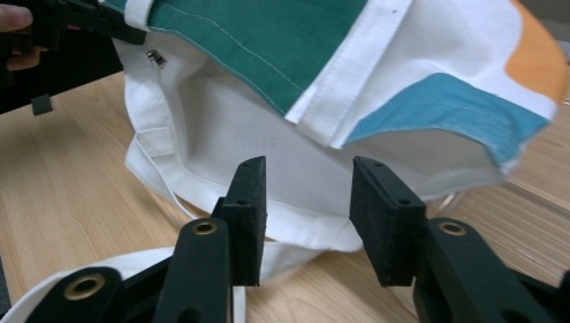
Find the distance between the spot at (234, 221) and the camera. 76 millimeters.
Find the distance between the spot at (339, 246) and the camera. 180 millimeters.
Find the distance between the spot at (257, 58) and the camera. 200 millimeters.
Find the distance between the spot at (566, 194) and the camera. 231 millimeters.
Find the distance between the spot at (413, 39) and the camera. 185 millimeters.
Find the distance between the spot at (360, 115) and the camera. 181 millimeters.
